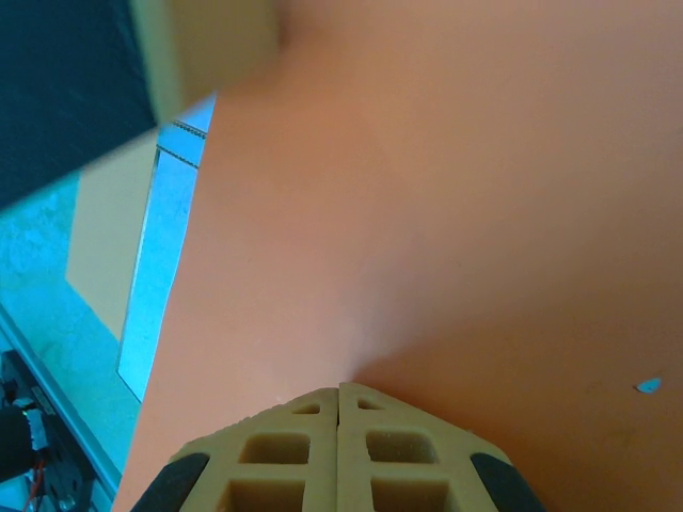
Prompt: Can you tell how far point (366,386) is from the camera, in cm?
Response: Point (366,386) sits about 9.4 cm away.

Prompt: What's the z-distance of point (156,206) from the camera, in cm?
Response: 25.4 cm, roughly.

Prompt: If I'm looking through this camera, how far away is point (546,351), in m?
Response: Looks like 0.073 m.

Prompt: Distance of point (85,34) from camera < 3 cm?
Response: No

